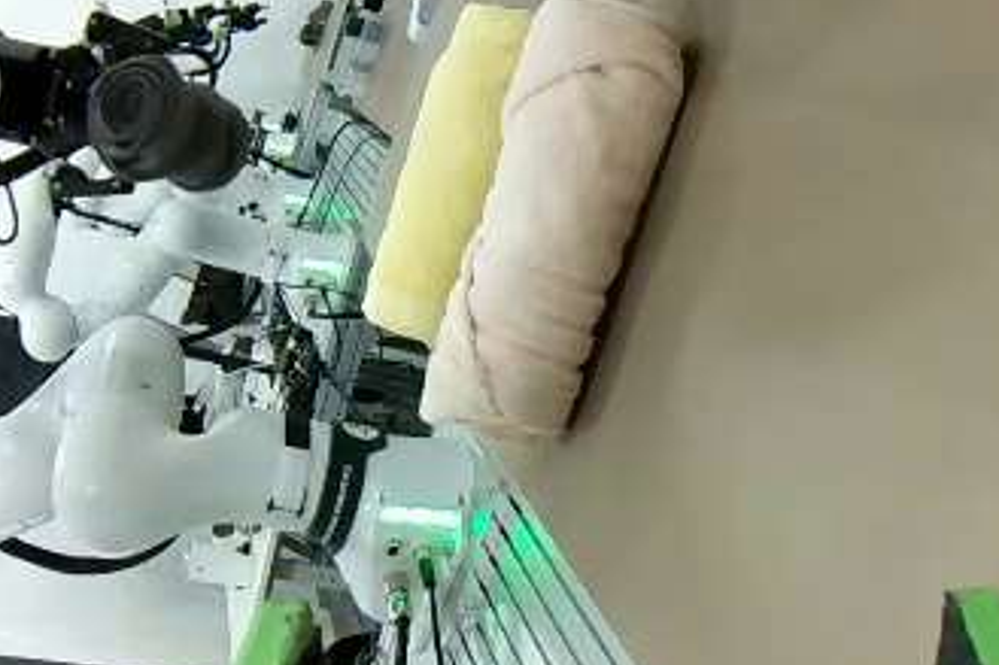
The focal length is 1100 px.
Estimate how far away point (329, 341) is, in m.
2.147
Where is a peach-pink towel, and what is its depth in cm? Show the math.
Pixel: (560, 208)
Edge pixels: (497, 435), (622, 3)
Apparent size = sqrt((622 - 497)^2 + (435 - 3)^2) = 450 px
Actual size ≈ 20.9 cm
Depth = focal length * actual size / apparent size = 1100 * 20.9 / 450 = 51.1 cm
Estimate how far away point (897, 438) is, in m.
0.320
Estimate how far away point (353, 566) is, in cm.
102.1
